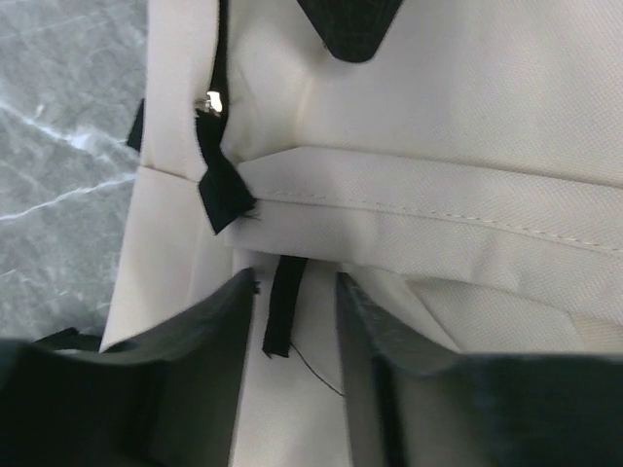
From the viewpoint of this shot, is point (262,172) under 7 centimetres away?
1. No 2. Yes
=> 1
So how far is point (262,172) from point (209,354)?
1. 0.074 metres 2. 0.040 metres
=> 1
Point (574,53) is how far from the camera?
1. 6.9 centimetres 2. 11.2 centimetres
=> 2
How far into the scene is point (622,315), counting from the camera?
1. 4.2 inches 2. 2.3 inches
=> 1
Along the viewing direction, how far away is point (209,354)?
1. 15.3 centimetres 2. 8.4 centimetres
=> 2
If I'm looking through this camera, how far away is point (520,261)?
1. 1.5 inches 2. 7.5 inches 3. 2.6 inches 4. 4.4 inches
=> 4
